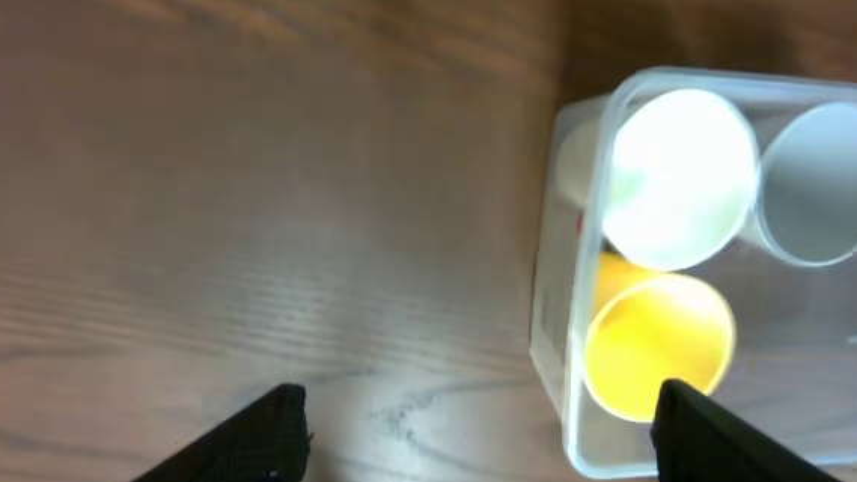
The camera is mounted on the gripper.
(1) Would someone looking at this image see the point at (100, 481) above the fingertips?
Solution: no
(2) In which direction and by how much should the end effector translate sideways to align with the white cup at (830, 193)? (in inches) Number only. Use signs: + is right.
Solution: 6.8
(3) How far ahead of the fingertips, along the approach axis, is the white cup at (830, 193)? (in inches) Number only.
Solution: 5.7
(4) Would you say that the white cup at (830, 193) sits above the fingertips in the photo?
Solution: yes
